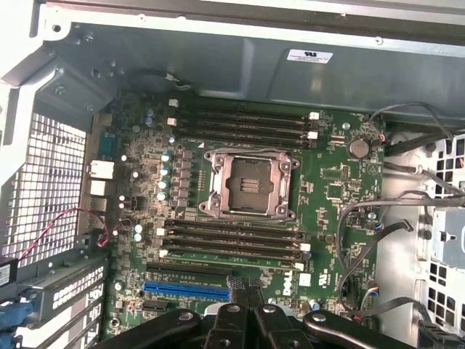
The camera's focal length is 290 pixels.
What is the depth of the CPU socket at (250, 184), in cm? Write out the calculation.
Real size ≈ 8.3 cm
Edge pixels: (211, 183), (289, 185)
Size in pixels = √((289 − 211)² + (185 − 183)²) = 78 px
Depth = focal length × real size / size in pixels = 290 × 8.3 / 78 = 30.9 cm
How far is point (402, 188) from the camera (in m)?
0.326
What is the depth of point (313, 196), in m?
0.308
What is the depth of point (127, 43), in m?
0.204
